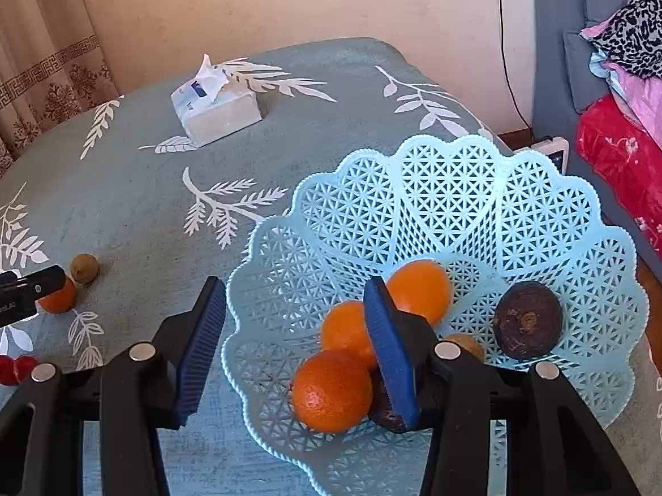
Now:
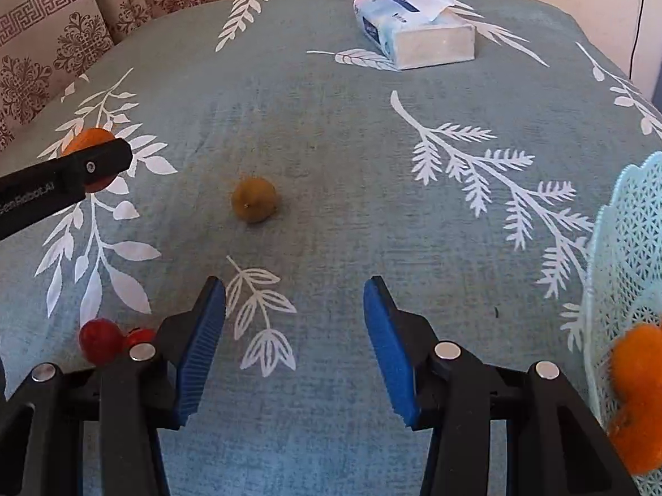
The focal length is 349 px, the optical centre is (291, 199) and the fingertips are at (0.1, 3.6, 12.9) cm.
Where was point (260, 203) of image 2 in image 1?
[84, 270]
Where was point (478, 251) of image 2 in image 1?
[218, 274]
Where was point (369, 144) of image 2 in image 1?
[161, 215]
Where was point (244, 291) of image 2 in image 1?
[79, 326]
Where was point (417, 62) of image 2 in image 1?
[212, 137]
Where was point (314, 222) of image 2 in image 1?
[119, 276]
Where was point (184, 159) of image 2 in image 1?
[53, 250]
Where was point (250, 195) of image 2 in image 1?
[78, 266]
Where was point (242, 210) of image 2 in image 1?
[76, 277]
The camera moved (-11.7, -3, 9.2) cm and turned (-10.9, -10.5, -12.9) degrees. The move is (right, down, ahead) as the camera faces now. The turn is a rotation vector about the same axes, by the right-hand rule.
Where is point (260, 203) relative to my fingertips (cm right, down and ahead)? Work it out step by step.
Match in image 1: (84, 270)
Lens distortion: too large to triangulate
Depth by eye ≈ 20.6 cm
Right of the camera = (x − centre x) × depth ÷ focal length = (260 − 291) × 20.6 ÷ 349 = -1.8 cm
Down from the camera = (y − centre y) × depth ÷ focal length = (203 − 199) × 20.6 ÷ 349 = 0.2 cm
Offset = (right, down, depth) − fingertips = (-1.8, 0.2, 20.6) − (0.1, 3.6, 12.9) = (-1.9, -3.4, 7.7) cm
Between the fingers? no
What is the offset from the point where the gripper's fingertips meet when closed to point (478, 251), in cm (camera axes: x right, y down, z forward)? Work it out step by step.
Match in image 1: (218, 274)
Lens distortion: too large to triangulate
Depth by eye ≈ 17.2 cm
Right of the camera ≈ 10.4 cm
Down from the camera ≈ 2.9 cm
Offset = (right, down, depth) − fingertips = (10.4, 2.9, 17.2) − (0.1, 3.6, 12.9) = (10.3, -0.7, 4.3) cm
Between the fingers? no
